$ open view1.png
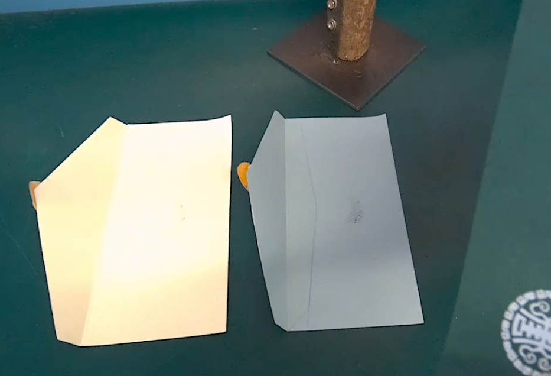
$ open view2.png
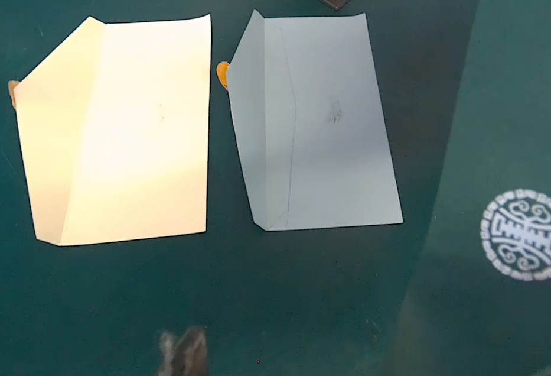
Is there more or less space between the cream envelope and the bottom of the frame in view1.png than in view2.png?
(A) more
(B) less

B

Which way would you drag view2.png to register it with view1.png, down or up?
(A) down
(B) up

A

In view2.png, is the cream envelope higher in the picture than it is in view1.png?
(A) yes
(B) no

A

